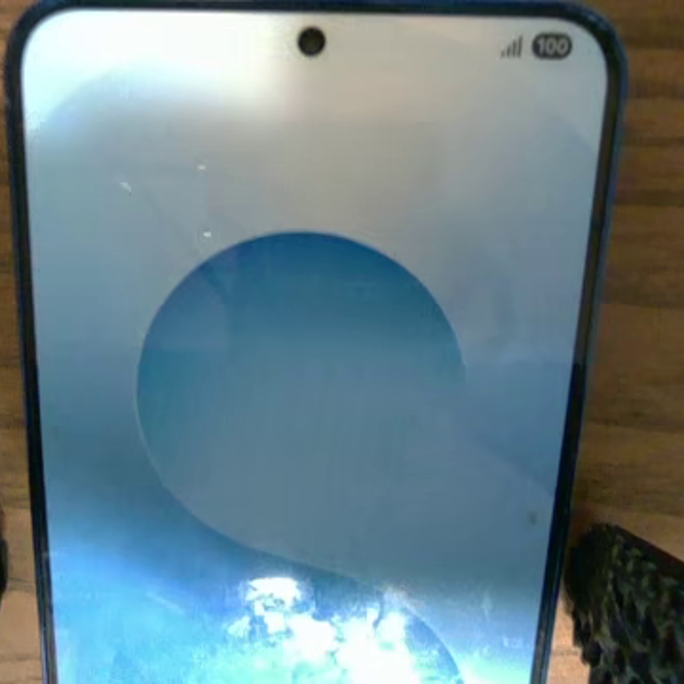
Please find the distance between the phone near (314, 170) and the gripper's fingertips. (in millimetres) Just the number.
58
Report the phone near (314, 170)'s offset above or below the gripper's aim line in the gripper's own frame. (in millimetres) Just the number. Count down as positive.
-57
